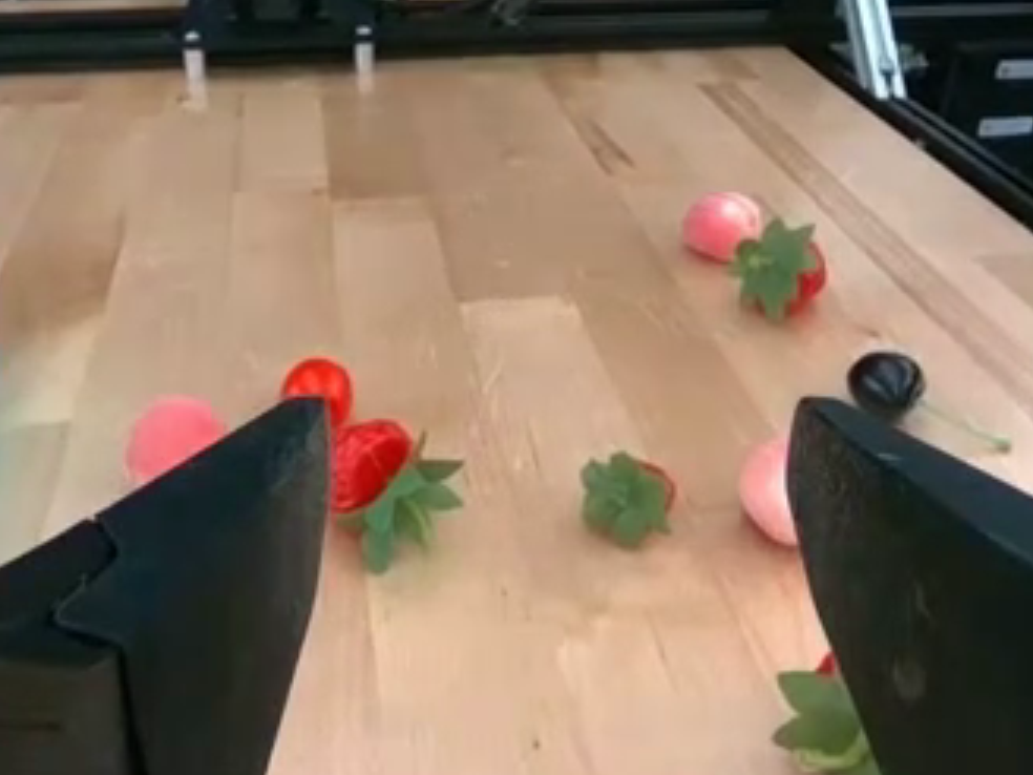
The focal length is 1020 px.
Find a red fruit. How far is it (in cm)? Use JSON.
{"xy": [376, 445], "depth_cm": 29.3}
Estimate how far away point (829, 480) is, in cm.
9.4
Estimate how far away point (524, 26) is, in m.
0.688
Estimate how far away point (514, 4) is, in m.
0.677
